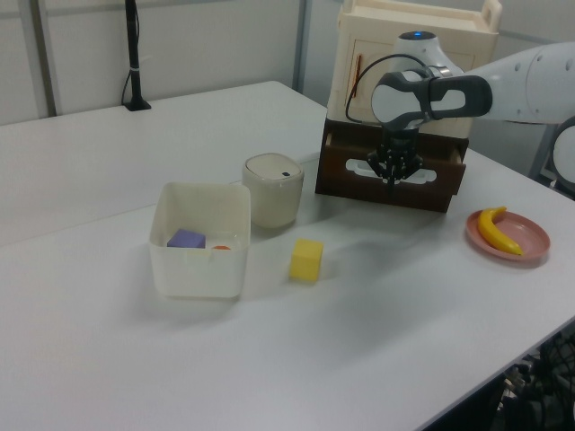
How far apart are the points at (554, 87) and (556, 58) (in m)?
0.04
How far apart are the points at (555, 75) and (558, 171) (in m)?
0.13
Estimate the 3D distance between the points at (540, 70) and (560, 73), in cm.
3.1
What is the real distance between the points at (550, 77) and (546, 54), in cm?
4.1
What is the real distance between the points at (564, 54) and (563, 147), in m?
0.15
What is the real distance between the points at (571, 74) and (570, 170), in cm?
13.6
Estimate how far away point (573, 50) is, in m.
0.70
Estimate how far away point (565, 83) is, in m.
0.69
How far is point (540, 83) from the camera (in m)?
0.72
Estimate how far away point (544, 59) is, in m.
0.73
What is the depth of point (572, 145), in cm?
62.7
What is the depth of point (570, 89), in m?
0.69
